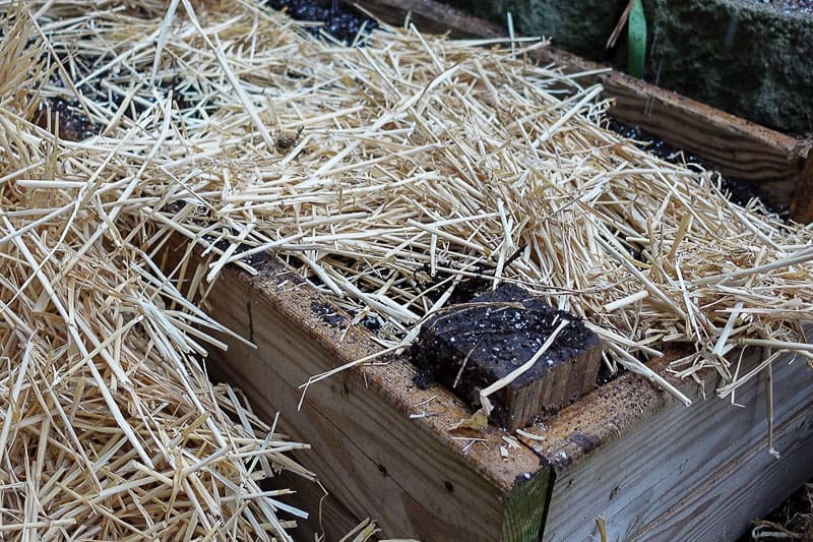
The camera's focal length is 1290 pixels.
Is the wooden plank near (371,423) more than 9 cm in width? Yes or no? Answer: Yes.
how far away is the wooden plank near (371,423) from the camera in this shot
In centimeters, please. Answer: About 102.8 cm from the camera.
